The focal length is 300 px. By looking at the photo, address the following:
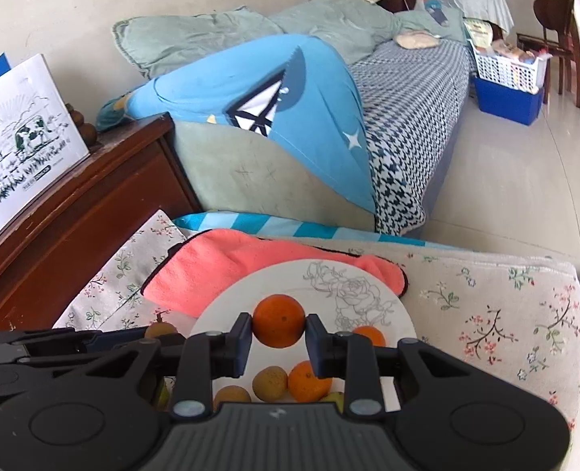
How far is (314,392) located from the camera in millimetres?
192

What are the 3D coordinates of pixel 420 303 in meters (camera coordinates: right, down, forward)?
(0.123, 0.062, 0.257)

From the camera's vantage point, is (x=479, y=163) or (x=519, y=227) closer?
(x=519, y=227)

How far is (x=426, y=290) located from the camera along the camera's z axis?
266 millimetres

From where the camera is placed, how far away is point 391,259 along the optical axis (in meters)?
0.307

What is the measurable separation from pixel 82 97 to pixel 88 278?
530 millimetres

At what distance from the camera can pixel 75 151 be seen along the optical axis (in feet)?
1.203

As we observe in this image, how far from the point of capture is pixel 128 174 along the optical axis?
408mm

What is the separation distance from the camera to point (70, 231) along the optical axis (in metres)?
0.343

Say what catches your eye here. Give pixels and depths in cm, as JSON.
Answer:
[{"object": "orange", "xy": [279, 325], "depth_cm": 13.4}]

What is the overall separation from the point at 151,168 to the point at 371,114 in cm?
38.7

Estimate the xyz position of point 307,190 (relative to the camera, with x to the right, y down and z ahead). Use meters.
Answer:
(0.022, -0.056, 0.376)

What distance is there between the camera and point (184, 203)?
51.3cm

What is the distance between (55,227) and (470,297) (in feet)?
1.655

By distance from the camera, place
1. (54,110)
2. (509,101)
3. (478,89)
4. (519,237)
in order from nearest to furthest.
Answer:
(54,110), (519,237), (509,101), (478,89)

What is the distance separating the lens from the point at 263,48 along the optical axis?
0.930ft

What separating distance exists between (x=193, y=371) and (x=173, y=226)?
422 mm

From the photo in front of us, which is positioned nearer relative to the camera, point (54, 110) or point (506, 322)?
point (506, 322)
